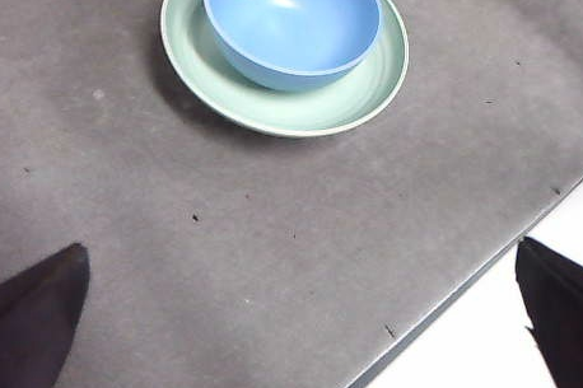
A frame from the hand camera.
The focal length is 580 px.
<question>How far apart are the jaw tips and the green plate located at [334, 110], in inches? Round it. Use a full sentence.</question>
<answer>The green plate located at [334, 110] is located 14 in from the end effector's fingertips.</answer>
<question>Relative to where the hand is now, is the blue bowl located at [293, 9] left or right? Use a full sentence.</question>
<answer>From the hand's current position, the blue bowl located at [293, 9] is to the left.</answer>
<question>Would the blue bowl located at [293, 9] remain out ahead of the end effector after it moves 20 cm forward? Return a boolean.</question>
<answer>True</answer>
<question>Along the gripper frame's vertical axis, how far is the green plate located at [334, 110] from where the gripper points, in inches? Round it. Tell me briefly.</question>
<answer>It's 4 in down in the gripper's frame.</answer>
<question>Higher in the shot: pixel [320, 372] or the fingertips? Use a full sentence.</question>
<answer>The fingertips are higher in the shot.</answer>
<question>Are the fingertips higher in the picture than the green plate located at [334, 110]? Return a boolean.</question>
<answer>False.</answer>
